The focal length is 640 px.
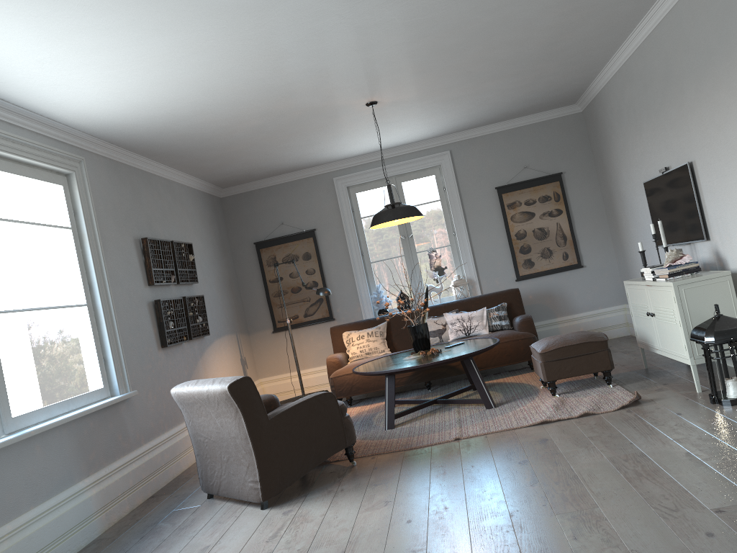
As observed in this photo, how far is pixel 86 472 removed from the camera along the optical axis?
4049 mm

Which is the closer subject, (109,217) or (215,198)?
(109,217)

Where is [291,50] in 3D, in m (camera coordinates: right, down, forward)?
(-0.49, -1.42, 4.07)

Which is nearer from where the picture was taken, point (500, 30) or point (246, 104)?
point (500, 30)

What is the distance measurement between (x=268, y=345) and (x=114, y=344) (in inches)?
129

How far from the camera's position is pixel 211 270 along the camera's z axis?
23.1ft

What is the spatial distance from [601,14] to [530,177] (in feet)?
9.76

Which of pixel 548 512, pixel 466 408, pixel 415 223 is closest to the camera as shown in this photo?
pixel 548 512

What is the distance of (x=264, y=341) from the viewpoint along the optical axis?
7859 millimetres

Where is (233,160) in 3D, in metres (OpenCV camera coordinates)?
(-1.39, -1.15, 6.56)

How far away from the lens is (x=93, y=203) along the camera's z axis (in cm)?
486

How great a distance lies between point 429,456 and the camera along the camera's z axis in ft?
13.5

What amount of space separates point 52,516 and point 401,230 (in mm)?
5027

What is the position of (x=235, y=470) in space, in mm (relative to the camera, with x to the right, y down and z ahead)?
(-815, 1217, 3919)

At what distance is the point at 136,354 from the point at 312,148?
2922 millimetres

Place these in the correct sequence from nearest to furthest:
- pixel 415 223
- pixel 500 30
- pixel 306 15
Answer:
pixel 306 15 → pixel 500 30 → pixel 415 223

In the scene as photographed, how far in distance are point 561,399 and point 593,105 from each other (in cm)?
367

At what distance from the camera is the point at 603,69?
6.11 metres

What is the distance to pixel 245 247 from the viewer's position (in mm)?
7895

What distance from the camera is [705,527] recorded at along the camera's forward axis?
2.39m

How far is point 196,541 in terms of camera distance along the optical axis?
3460 mm

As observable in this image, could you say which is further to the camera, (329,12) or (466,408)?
(466,408)

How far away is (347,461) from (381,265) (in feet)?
11.8
